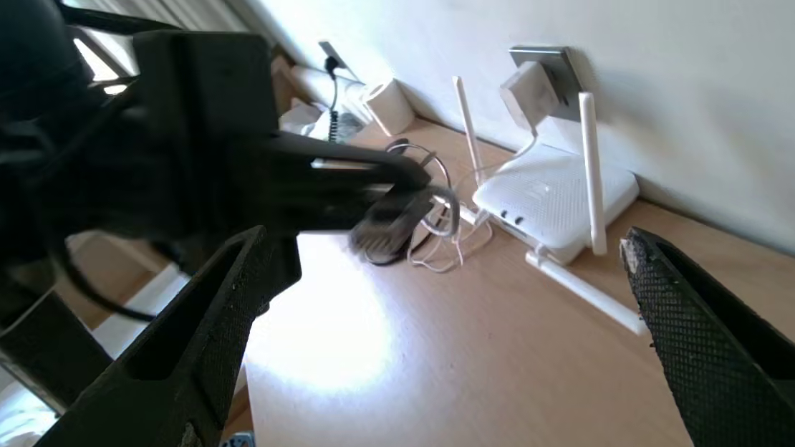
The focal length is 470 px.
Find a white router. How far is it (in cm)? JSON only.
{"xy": [556, 200], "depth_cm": 51.8}
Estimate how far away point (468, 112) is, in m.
0.645
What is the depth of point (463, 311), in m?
0.548
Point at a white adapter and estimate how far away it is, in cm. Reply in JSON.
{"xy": [527, 91], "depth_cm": 48.5}
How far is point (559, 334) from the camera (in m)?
0.452
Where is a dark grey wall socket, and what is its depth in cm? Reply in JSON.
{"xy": [553, 57], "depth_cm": 45.6}
